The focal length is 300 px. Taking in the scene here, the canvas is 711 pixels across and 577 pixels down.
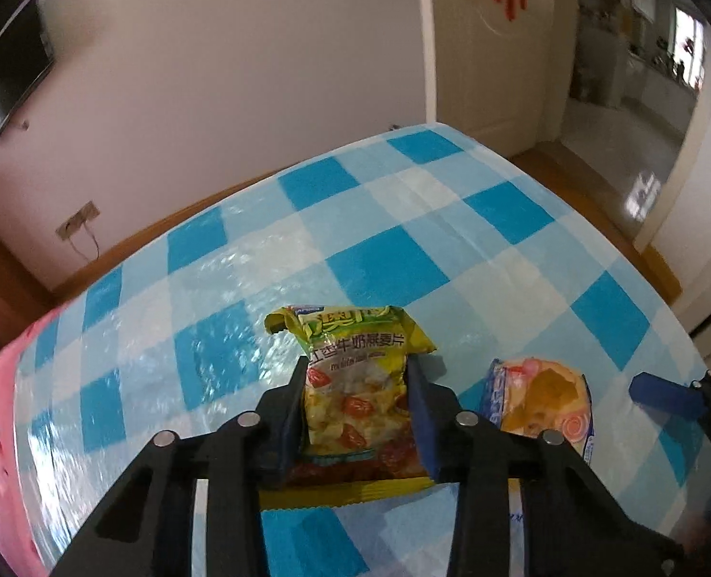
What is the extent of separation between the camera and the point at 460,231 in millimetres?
190

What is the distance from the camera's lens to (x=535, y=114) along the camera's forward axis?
1.046 m

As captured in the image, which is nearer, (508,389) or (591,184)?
(508,389)

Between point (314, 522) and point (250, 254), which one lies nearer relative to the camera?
point (314, 522)

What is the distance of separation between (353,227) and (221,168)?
118.5 cm

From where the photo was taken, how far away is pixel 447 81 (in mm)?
722

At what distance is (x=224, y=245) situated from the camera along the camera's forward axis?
0.207 m

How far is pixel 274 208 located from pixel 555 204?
23.4cm

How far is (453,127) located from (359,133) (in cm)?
48.0

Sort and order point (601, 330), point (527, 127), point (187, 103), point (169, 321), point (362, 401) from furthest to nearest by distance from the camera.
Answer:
point (527, 127), point (187, 103), point (169, 321), point (601, 330), point (362, 401)

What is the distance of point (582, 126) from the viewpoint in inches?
58.33

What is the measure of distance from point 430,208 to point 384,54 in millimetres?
1149

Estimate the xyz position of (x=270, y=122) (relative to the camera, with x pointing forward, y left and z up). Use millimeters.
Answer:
(1027, 348, 679)

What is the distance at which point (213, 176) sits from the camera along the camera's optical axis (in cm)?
112.6

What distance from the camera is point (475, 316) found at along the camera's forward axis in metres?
0.153

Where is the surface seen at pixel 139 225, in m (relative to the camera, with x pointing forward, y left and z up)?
(1.142, 1.068, 0.313)

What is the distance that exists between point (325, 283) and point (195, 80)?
112.9 centimetres

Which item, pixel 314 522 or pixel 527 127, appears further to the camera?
pixel 527 127

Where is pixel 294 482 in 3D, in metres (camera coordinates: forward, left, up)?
(0.086, 0.022, -0.069)

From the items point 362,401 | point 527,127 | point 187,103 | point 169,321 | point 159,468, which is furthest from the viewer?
point 527,127

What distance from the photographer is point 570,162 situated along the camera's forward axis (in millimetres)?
1203

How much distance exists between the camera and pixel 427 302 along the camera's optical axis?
161 millimetres

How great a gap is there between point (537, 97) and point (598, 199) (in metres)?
0.575
